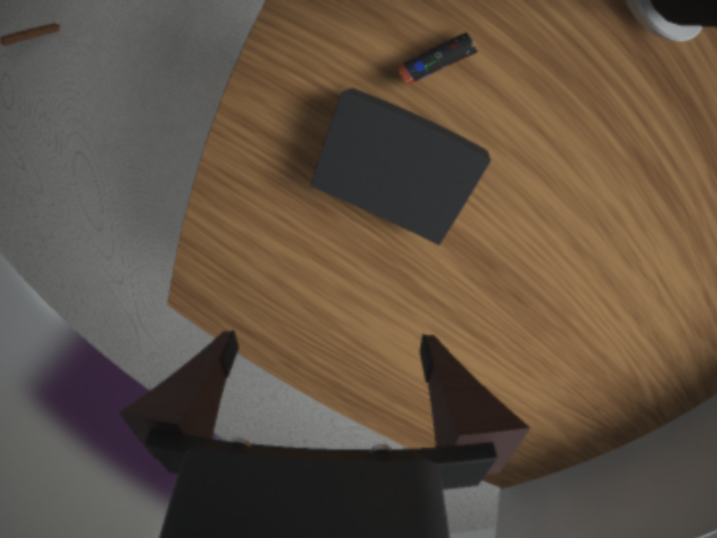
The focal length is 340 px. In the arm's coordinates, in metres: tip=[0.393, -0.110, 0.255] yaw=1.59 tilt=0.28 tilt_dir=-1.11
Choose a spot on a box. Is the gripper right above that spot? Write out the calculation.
Box: at (398, 165)
Going straight down, the gripper lands at: (404, 165)
Offset right in the picture ≈ -0.005 m
Offset up in the picture ≈ -0.001 m
Picture right, in the arm's axes = (cos(yaw), sin(yaw)) = (cos(1.59), sin(1.59)) = (-0.019, 1.000)
Picture up, in the arm's axes = (-sin(yaw), cos(yaw)) = (-1.000, -0.019)
Move = offset right · picture right + offset up · picture up = -0.005 · (-0.019, 1.000) + (-0.001) · (-1.000, -0.019) = (0.001, -0.005) m
New position = tip + move = (0.393, -0.110) + (0.001, -0.005) = (0.394, -0.115) m
Distance to move = √(0.001² + (-0.005)²) = 0.005 m
Lined up (within 0.02 m)? 0.005 < 0.02, so yes
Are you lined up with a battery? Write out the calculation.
Battery: at (437, 57)
Going straight down, the gripper lands at: (404, 165)
Offset right in the picture ≈ 0.020 m
Offset up in the picture ≈ 0.099 m
Picture right, in the arm's axes = (cos(yaw), sin(yaw)) = (cos(1.59), sin(1.59)) = (-0.019, 1.000)
Picture up, in the arm's axes = (-sin(yaw), cos(yaw)) = (-1.000, -0.019)
Move = offset right · picture right + offset up · picture up = 0.020 · (-0.019, 1.000) + 0.099 · (-1.000, -0.019) = (-0.099, 0.018) m
New position = tip + move = (0.393, -0.110) + (-0.099, 0.018) = (0.294, -0.092) m
Distance to move = √((-0.099)² + 0.018²) = 0.101 m
Lined up (within 0.02 m)? 0.101 ≥ 0.02, so no
